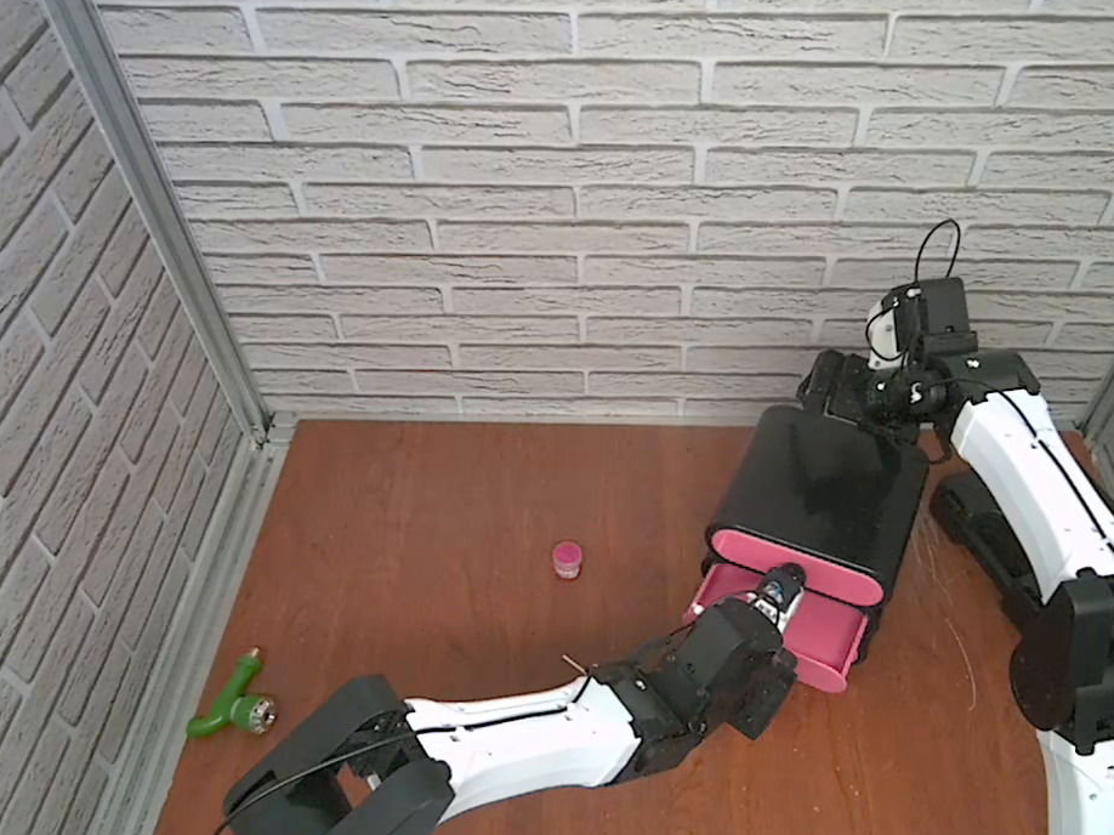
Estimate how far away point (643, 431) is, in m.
1.238
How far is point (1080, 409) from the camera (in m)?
1.248
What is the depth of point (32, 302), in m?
0.799
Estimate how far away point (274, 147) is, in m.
0.965
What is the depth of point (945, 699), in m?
0.977
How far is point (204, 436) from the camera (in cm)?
114.2
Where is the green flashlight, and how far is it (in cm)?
(234, 702), 93.0 cm
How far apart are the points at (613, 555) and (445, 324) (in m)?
0.375
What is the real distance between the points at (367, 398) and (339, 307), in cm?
16.2
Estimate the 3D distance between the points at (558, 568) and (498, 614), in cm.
9.0
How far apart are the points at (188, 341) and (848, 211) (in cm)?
81.9
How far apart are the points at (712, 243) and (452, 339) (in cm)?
36.7
